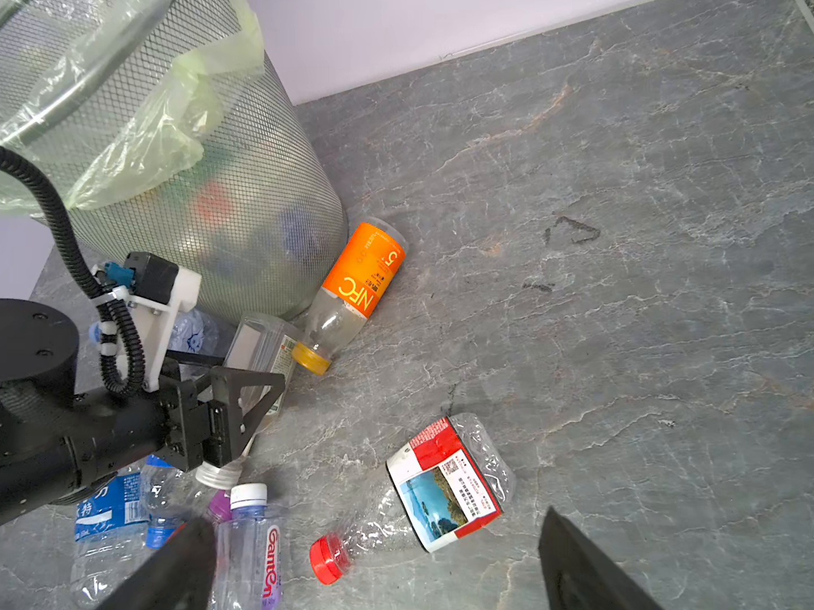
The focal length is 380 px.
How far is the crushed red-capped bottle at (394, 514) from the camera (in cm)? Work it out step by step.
True size ≈ 16.9 cm
Opposite edges: (311, 567), (497, 451)
Size in the image = sqrt((497 - 311)^2 + (567 - 451)^2) = 219 px
Distance = focal length * true size / size in the image = 380 * 16.9 / 219 = 29.3 cm
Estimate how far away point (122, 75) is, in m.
0.211
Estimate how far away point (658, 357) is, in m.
0.312
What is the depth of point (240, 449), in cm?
29.9
